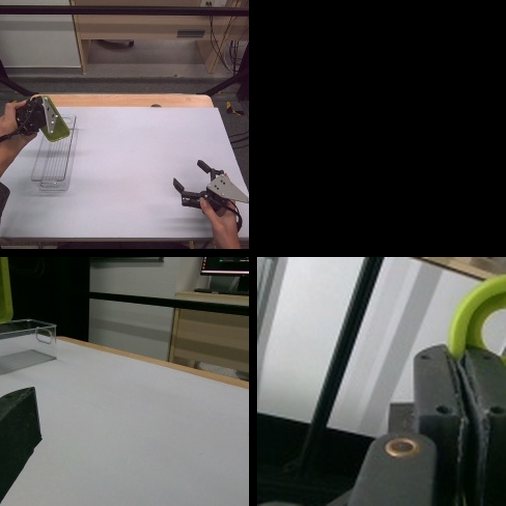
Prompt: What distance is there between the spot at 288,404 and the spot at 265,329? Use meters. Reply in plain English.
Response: Roughly 0.28 m.

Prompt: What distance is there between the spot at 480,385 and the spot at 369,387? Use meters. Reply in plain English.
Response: Roughly 1.40 m.

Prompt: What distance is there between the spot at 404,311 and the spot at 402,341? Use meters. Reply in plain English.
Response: Roughly 0.10 m.

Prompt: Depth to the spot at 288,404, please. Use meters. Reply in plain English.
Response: The spot at 288,404 sits about 1.46 m away.

